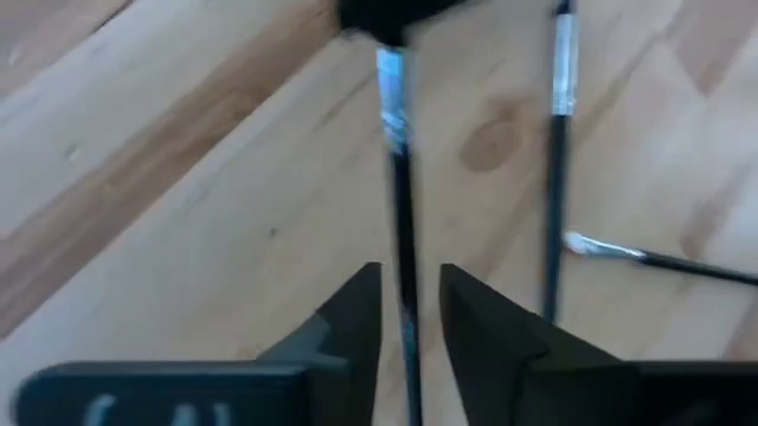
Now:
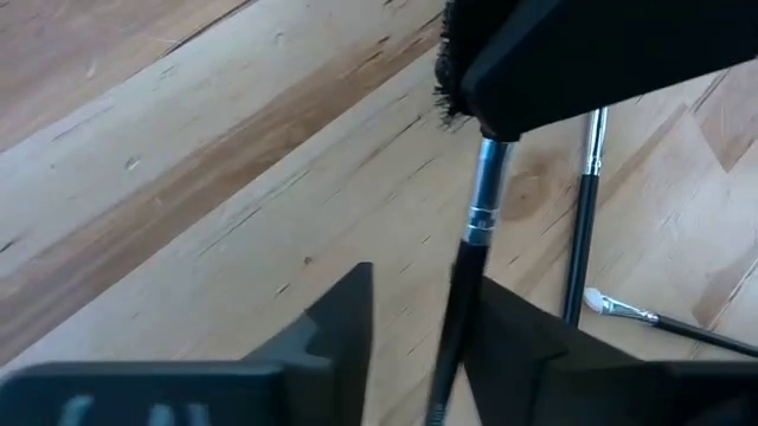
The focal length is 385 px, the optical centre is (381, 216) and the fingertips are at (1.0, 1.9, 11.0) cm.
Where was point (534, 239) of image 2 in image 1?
[509, 187]
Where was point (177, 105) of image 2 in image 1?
[112, 86]
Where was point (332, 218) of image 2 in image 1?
[293, 187]
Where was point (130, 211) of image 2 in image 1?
[83, 197]
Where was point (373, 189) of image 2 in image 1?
[333, 153]
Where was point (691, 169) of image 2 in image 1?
[668, 101]
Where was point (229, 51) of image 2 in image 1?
[161, 22]
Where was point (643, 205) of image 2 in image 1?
[621, 141]
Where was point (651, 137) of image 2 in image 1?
[622, 72]
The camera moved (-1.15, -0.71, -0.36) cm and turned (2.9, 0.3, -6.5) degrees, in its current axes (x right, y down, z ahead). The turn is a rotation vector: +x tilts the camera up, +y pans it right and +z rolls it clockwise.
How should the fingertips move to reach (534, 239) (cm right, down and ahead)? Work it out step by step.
Same point in image 1: (509, 187)
Lens distortion: small
Without the rotation = (509, 187) rotated by (-2.9, -0.3, 6.5) degrees = (508, 221)
Shift in x = 508 - 534 = -26 px
Pixels from centre = 508 - 381 = 127 px
Depth = (focal length * move right - pixels from centre * move ahead) / shift = (385 * (-1.15) - 127 * (-0.36)) / (-26) = (-442.75 - (-45.72)) / (-26) = -397.03 / (-26) = 15.3 cm
Right of the camera = (x - centre x) * depth / focal length = (534 - 381) * 15.3 / 385 = 6.1 cm
Down from the camera = (y - centre y) * depth / focal length = (239 - 216) * 15.3 / 385 = 0.9 cm
From the fingertips = (right, down, depth) - fingertips = (6.1, 0.9, 15.3) - (1.0, 1.9, 11.0) = (5.1, -1.0, 4.3) cm
Between the fingers? no
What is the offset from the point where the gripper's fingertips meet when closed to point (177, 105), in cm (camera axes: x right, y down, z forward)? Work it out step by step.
Same point in image 1: (112, 86)
Lens distortion: small
Without the rotation = (112, 86) rotated by (-2.9, -0.3, 6.5) degrees = (129, 78)
Shift in x = 129 - 177 = -48 px
Pixels from centre = 129 - 381 = -252 px
Depth = (focal length * move right - pixels from centre * move ahead) / shift = (385 * (-1.15) - (-252) * (-0.36)) / (-48) = (-442.75 - 90.72) / (-48) = -533.47 / (-48) = 11.1 cm
Right of the camera = (x - centre x) * depth / focal length = (177 - 381) * 11.1 / 385 = -5.9 cm
Down from the camera = (y - centre y) * depth / focal length = (105 - 216) * 11.1 / 385 = -3.2 cm
From the fingertips = (right, down, depth) - fingertips = (-5.9, -3.2, 11.1) - (1.0, 1.9, 11.0) = (-6.9, -5.1, 0.1) cm
Between the fingers? no
